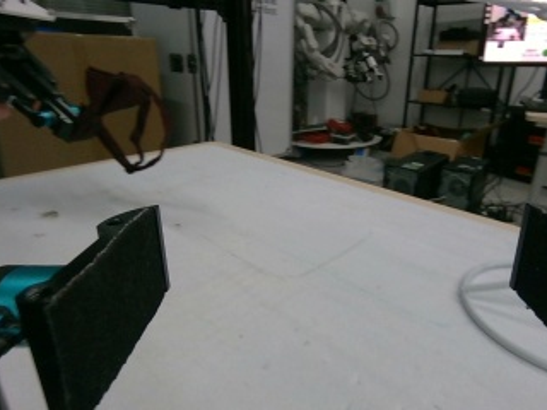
Q1. Where along the depth axis is the spot at pixel (417, 108), counting from the camera?
A1. 10.9 ft.

Q2. Pick the farther one: the spot at pixel (62, 38) or the spot at pixel (496, 43).
A2. The spot at pixel (62, 38).

Q3. Range to the spot at pixel (159, 354)?
A3. 0.8 ft.

Q4. Is the spot at pixel (31, 70) nearer the camera than the spot at pixel (470, 142) is? Return a boolean.
A4. True

Q5. How far from the camera would you say the spot at pixel (395, 154) is?
A5. 9.0 ft.

